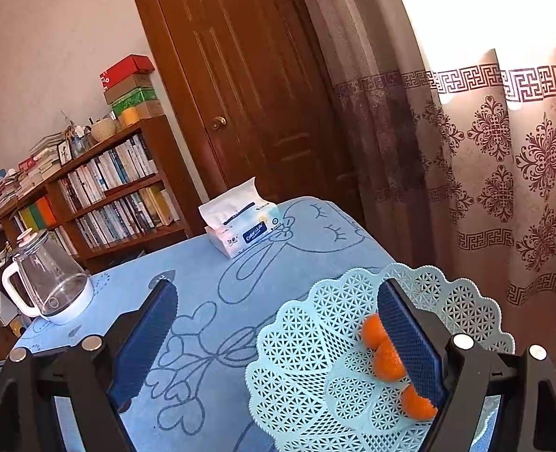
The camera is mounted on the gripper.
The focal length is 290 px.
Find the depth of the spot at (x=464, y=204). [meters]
0.597
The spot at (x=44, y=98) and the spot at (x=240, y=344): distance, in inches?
75.7
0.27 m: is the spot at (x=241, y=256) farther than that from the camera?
yes
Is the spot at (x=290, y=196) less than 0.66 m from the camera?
no
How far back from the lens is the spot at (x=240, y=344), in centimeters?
33.0
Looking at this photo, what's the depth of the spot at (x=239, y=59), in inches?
47.8
